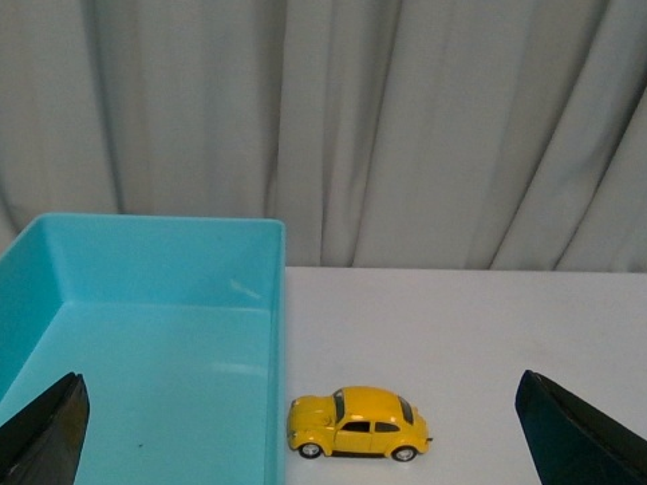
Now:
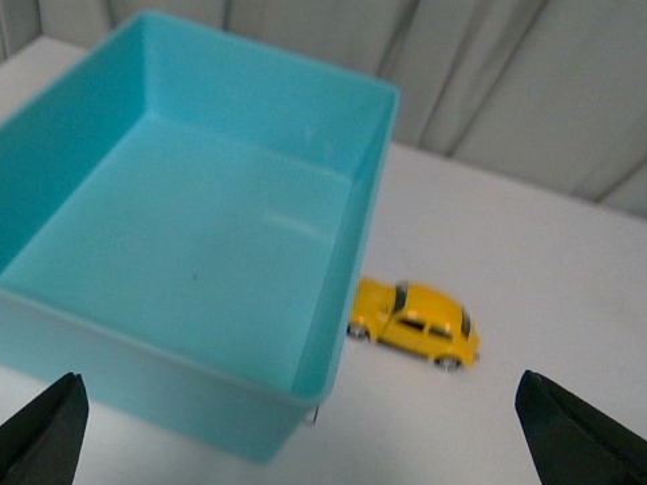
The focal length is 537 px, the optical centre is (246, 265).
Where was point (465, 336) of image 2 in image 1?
[410, 423]
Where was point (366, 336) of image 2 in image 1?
[321, 453]
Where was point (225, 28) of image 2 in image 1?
[120, 211]
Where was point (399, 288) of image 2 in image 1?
[337, 396]
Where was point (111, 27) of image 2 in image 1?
[15, 235]
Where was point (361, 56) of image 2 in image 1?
[244, 203]
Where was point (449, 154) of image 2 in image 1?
[350, 263]
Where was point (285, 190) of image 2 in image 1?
[211, 337]
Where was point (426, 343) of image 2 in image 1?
[377, 442]
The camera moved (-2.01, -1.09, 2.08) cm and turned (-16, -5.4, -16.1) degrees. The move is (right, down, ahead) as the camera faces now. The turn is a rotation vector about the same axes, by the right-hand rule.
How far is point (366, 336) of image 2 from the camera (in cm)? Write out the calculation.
Same point in image 1: (321, 453)
Lens distortion: small
Corrected for the turn = (321, 453) rotated by (16, 5.4, 16.1) degrees = (334, 318)
Disparity in x = 334 − 366 = -32 px
Pixels from centre = 334 − 246 = 88 px
Depth = (focal length × move right − pixels from centre × move ahead) / disparity = (537 × (-2.01) − 88 × 2.08) / (-32) = (-1079.37 − 183.04) / (-32) = -1262.41 / (-32) = 39.5 cm
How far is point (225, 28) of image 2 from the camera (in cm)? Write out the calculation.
Same point in image 1: (120, 211)
Lens distortion: small
Corrected for the turn = (120, 211) rotated by (16, 5.4, 16.1) degrees = (207, 26)
Disparity in x = 207 − 225 = -18 px
Pixels from centre = 207 − 246 = -39 px
Depth = (focal length × move right − pixels from centre × move ahead) / disparity = (537 × (-2.01) − (-39) × 2.08) / (-18) = (-1079.37 − (-81.12)) / (-18) = -998.25 / (-18) = 55.5 cm
